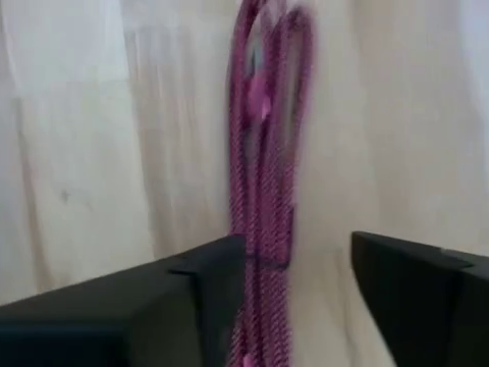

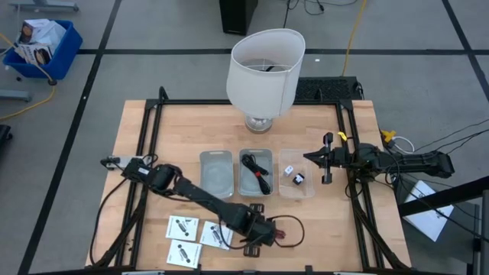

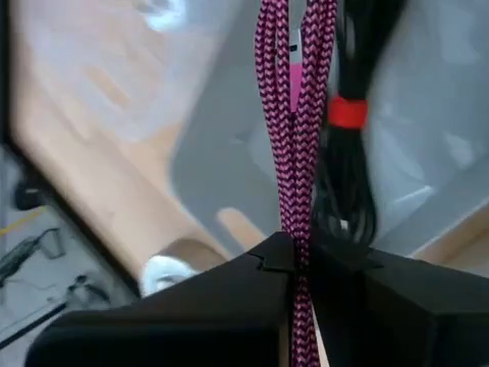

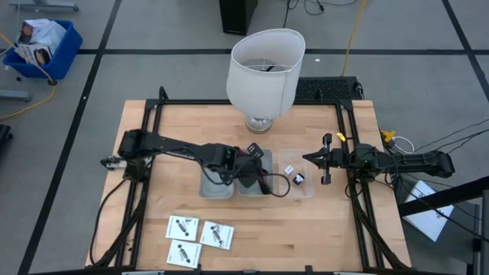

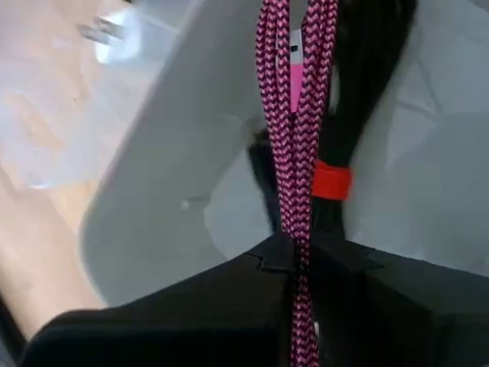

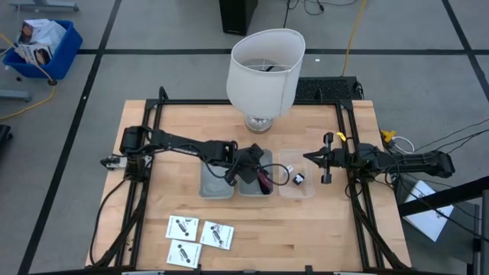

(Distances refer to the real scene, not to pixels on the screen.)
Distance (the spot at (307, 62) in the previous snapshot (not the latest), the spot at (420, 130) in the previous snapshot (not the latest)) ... 7.8 centimetres
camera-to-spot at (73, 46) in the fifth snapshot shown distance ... 28.0 centimetres
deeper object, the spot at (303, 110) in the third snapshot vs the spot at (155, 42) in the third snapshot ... the spot at (155, 42) in the third snapshot
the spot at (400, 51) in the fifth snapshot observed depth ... 14.7 centimetres
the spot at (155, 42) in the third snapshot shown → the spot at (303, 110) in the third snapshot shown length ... 23.6 centimetres
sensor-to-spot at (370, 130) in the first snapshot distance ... 13.3 centimetres
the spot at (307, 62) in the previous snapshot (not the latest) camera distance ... 10.0 centimetres
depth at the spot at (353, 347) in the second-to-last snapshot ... 6.6 centimetres
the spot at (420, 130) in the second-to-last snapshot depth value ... 14.6 centimetres
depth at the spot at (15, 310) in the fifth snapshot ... 37.3 centimetres
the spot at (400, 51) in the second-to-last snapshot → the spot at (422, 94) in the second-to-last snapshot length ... 2.2 centimetres
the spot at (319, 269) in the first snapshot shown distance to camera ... 13.1 centimetres
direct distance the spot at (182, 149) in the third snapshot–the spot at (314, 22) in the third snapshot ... 11.8 centimetres
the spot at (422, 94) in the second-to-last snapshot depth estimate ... 14.4 centimetres
